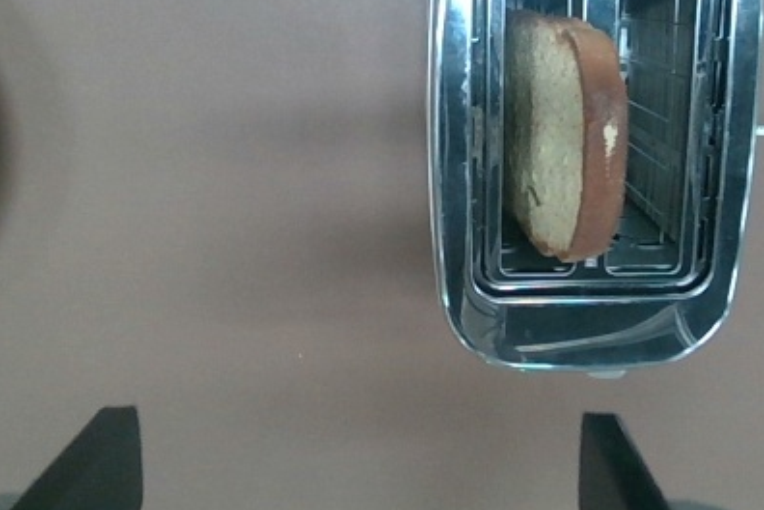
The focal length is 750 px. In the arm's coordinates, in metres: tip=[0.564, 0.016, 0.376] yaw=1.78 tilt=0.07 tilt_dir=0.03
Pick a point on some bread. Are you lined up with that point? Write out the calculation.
Bread: pixel (564, 91)
Going straight down, the gripper lands at: (404, 141)
Gap right in the image ~ 0.072 m
Gap up in the image ~ 0.056 m
Image right, in the arm's axes = (cos(yaw), sin(yaw)) = (cos(1.78), sin(1.78)) = (-0.208, 0.978)
Image up, in the arm's axes = (-sin(yaw), cos(yaw)) = (-0.978, -0.208)
Move = gap right * image right + gap up * image up = 0.072 * (-0.208, 0.978) + 0.056 * (-0.978, -0.208) = (-0.070, 0.059) m
Target = tip + move = (0.564, 0.016) + (-0.070, 0.059) = (0.494, 0.075) m
Distance to move = sqrt((-0.070)**2 + 0.059**2) = 0.092 m
Lined up (within 0.02 m)? 0.092 >= 0.02, so no
